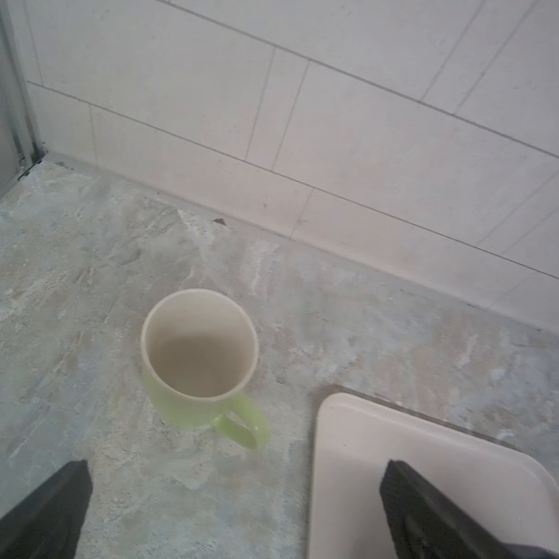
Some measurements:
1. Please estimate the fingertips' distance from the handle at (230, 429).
About 18.7 cm.
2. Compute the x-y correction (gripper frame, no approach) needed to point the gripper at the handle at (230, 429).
Left: 0.7 cm, down: 13.4 cm.
